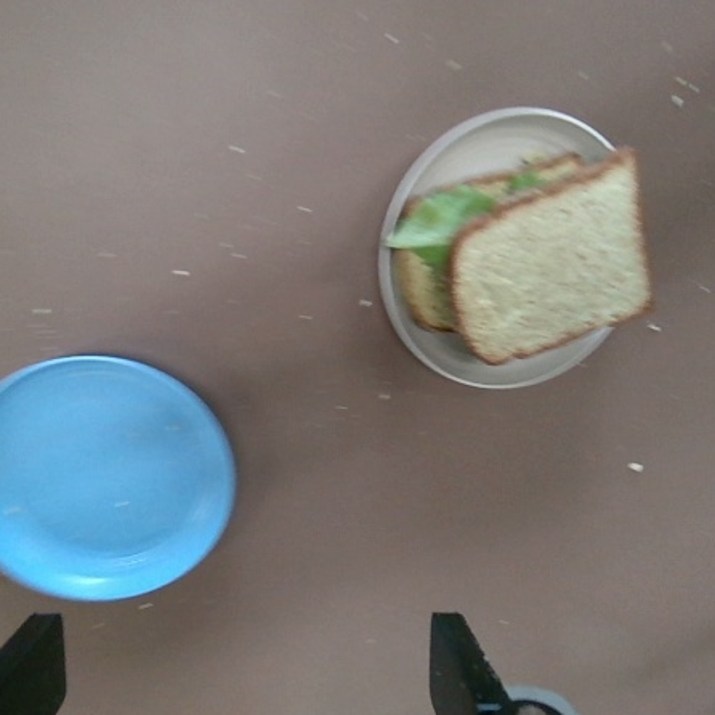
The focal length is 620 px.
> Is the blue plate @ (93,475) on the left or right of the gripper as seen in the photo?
left
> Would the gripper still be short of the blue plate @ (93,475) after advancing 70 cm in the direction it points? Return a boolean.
false
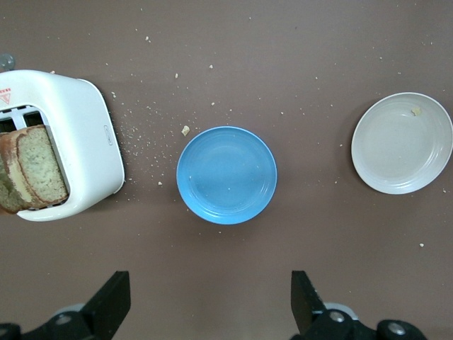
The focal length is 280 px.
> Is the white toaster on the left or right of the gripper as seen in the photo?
left
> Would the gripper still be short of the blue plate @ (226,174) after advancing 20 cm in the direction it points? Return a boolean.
true
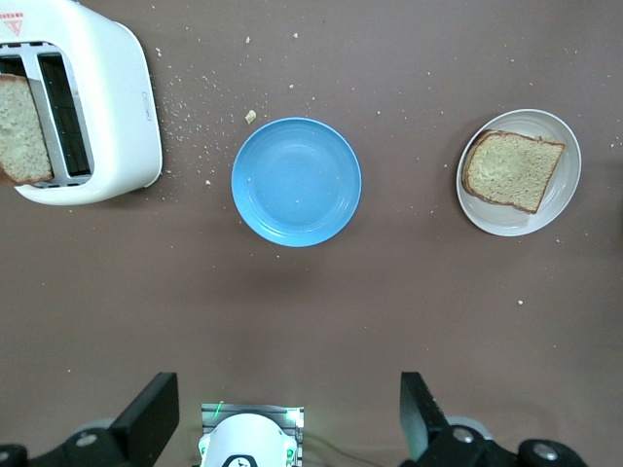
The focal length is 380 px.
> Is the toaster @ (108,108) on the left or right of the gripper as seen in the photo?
left
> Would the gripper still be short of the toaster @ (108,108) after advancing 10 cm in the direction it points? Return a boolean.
true
